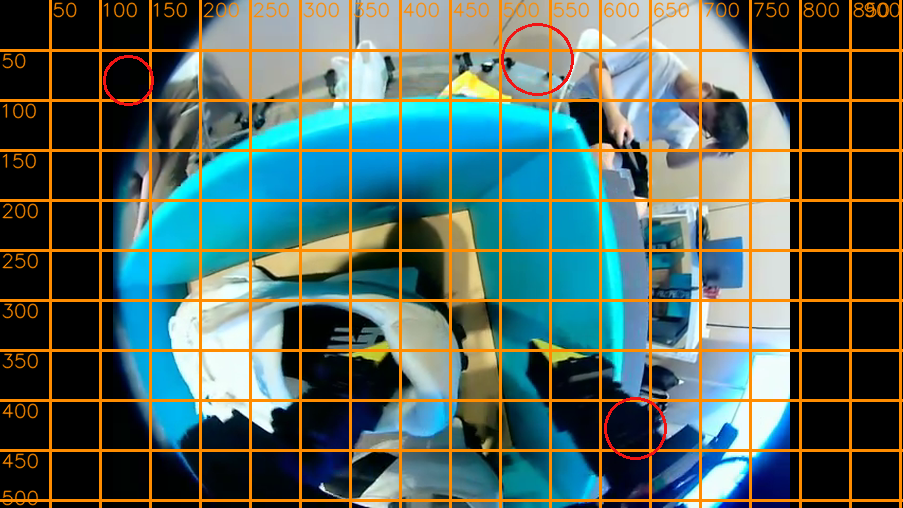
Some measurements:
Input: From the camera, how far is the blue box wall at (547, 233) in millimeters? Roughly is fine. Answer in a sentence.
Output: Measured from the camera, the blue box wall at (547, 233) is 103 millimeters away.
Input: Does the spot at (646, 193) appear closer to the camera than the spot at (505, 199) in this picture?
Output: Nope.
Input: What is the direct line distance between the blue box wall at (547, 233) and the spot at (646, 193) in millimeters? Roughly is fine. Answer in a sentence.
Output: Going straight from the blue box wall at (547, 233) to the spot at (646, 193) covers 1018 millimeters.
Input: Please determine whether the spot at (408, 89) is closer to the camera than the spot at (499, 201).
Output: Nope.
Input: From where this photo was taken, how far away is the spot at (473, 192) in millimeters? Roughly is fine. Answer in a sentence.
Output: Relative to the camera, the spot at (473, 192) sits at a depth of 144 millimeters.
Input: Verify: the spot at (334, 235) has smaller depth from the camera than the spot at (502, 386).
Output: Yep.
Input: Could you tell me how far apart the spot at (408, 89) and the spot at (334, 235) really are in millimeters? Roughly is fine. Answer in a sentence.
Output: The direct distance between the spot at (408, 89) and the spot at (334, 235) works out to 1262 millimeters.
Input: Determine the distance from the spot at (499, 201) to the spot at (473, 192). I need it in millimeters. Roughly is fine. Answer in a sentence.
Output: Measured in 3D, the distance from the spot at (499, 201) to the spot at (473, 192) is 19 millimeters.
